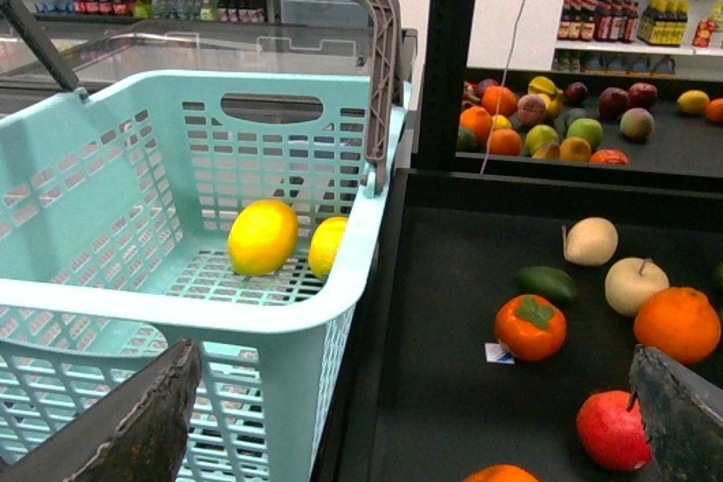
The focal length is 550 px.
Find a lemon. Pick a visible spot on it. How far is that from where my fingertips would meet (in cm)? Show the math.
Where the fingertips would meet: at (413, 360), depth ≈ 10.2 cm
Lemon: at (262, 241), depth ≈ 52.6 cm
Ahead = object depth - fingertip depth = 52.6 - 10.2 = 42.4 cm
Right of the fingertips ≈ -10.9 cm
Down from the fingertips ≈ -2.6 cm
Total distance = sqrt(ahead^2 + right^2 + down^2) = sqrt(42.4^2 + (-10.9)^2 + (-2.6)^2) = 43.9 cm
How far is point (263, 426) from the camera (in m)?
0.288
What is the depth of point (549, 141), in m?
1.230
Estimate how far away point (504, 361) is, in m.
0.681
